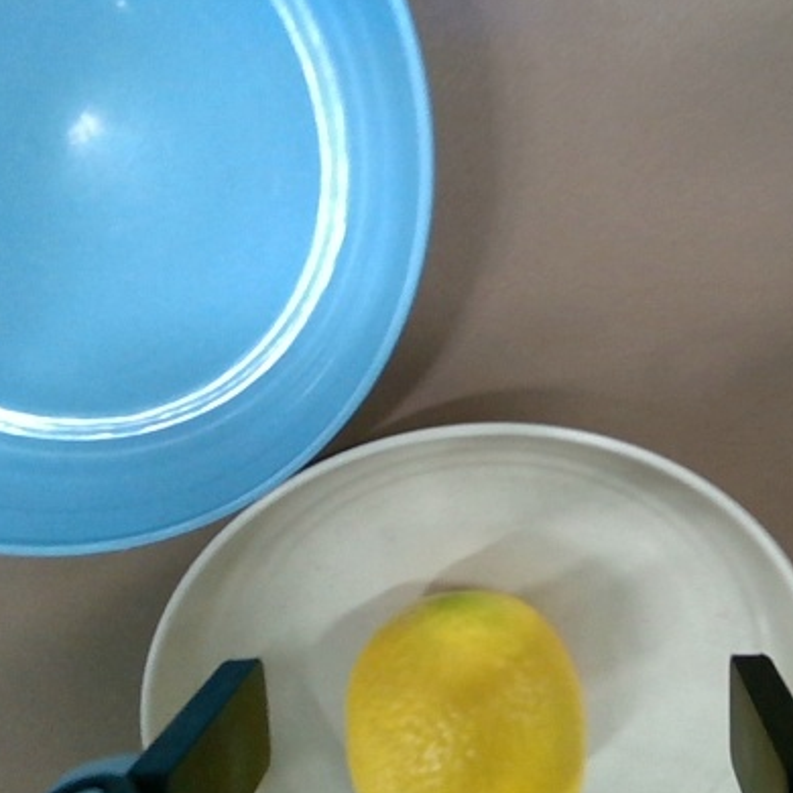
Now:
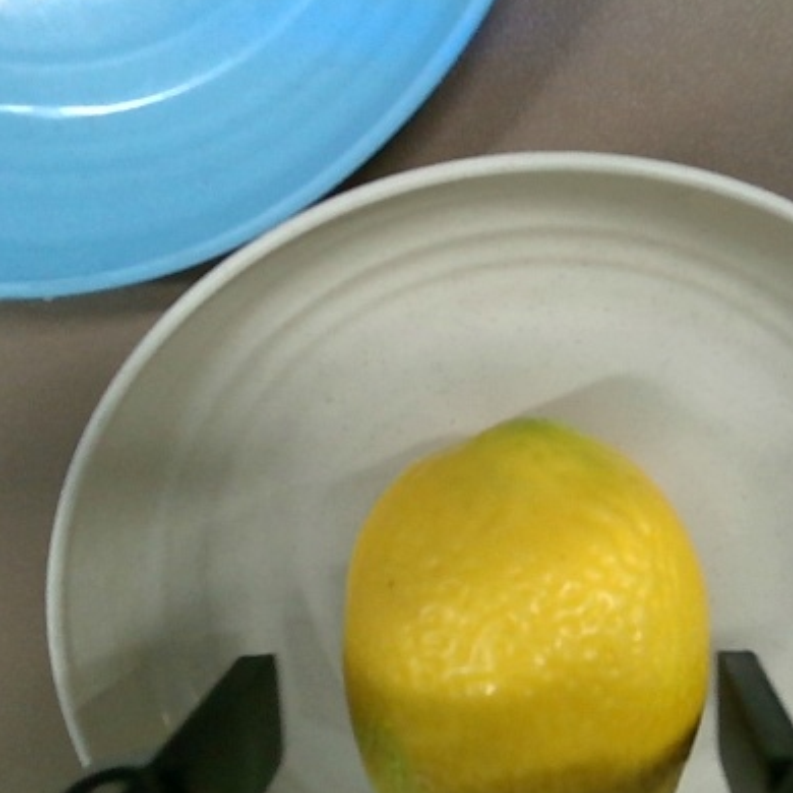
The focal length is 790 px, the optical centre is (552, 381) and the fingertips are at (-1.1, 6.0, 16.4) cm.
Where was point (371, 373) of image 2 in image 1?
[346, 548]
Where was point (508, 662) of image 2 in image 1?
[448, 763]
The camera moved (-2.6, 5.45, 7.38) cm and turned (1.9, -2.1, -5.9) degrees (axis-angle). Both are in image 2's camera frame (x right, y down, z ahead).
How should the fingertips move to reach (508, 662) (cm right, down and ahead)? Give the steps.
In image 1: (448, 763)
Lens distortion: small
With the camera's turn undone = (448, 763) rotated by (-1.9, 2.1, 5.9) degrees = (435, 782)
Shift in y = 782 − 662 = 120 px
Pixels from centre = 782 − 381 = 401 px
Depth = (focal length × move down − pixels from centre × move ahead) ÷ shift = (790 × 5.45 − 401 × 7.38) ÷ 120 = (4305.5 − 2959.38) ÷ 120 = 1346.12 ÷ 120 = 11.2 cm
Right of the camera = (x − centre x) × depth ÷ focal length = (508 − 552) × 11.2 ÷ 790 = -0.6 cm
Down from the camera = (y − centre y) × depth ÷ focal length = (662 − 381) × 11.2 ÷ 790 = 4.0 cm
Offset = (right, down, depth) − fingertips = (-0.6, 4.0, 11.2) − (-1.1, 6.0, 16.4) = (0.5, -2.0, -5.2) cm
Between the fingers? no
